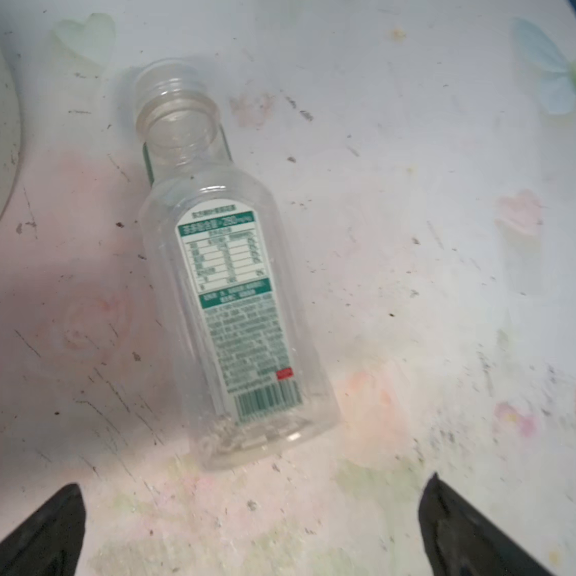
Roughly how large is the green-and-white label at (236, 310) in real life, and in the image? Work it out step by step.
True size ~ 7.6 cm
Opposite edges: (211, 201), (261, 416)
Apparent size = sqrt((261 - 211)**2 + (416 - 201)**2) = 221 px
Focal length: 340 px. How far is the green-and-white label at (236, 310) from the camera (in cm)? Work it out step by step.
Distance = focal length * true size / apparent size = 340 * 7.6 / 221 = 11.7 cm
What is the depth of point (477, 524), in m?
0.074
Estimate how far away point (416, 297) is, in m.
0.209
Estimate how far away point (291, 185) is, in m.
0.207
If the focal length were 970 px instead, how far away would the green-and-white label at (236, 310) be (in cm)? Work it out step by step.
Distance = focal length * true size / apparent size = 970 * 7.6 / 221 = 33.4 cm
